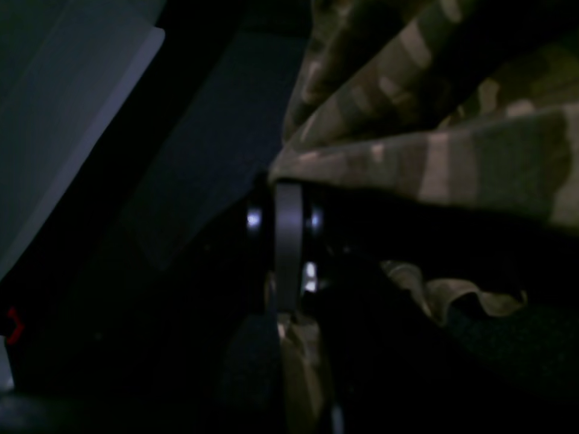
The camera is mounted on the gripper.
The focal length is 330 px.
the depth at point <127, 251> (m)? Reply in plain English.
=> About 0.346 m from the camera.
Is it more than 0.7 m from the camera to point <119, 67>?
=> no
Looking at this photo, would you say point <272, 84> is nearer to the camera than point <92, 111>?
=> yes
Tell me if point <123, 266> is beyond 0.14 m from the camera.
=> yes
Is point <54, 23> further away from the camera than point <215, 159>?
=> yes
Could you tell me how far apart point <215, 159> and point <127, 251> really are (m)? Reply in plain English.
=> I get 0.142 m.
